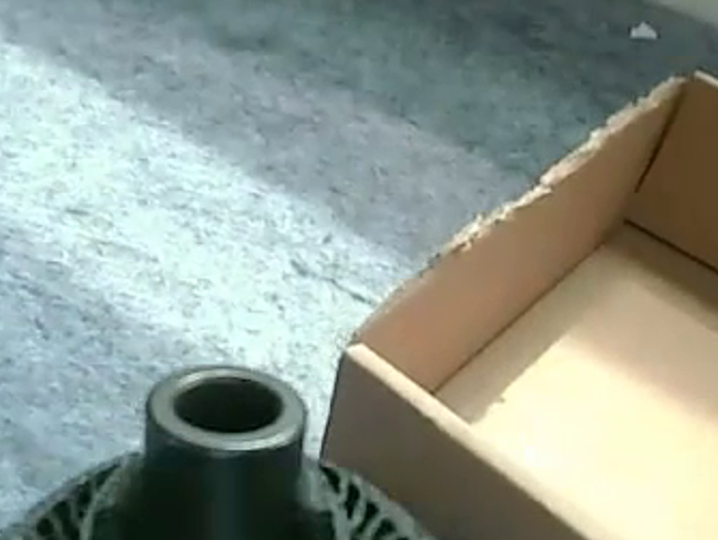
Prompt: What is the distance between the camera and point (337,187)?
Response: I'd estimate 0.304 meters.

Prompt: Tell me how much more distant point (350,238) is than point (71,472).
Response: Point (350,238) is farther by 0.075 meters.

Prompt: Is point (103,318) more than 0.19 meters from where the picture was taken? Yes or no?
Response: yes

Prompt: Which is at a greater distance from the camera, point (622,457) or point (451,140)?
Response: Point (451,140) is farther.

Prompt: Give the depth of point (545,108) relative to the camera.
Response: Depth: 0.355 meters.

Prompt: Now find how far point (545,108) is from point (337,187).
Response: ~0.094 meters

